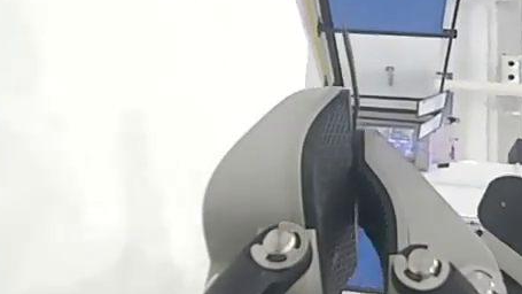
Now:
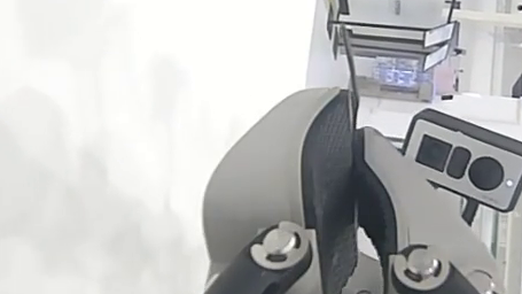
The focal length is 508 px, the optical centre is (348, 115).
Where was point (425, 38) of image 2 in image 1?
[418, 107]
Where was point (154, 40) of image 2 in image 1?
[147, 99]
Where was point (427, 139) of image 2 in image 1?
hidden
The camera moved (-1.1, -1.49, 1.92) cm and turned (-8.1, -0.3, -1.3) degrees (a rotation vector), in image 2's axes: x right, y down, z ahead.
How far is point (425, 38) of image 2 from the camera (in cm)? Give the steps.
In image 1: (418, 107)
Lens distortion: small
Without the rotation = (418, 107) rotated by (8.1, 0.3, 1.3) degrees = (423, 36)
Disparity in x = 423 - 425 = -2 px, too small to triangulate
Estimated depth: about 320.5 cm
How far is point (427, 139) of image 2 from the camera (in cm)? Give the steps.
In image 1: hidden, so can't triangulate
Estimated depth: about 26.0 cm
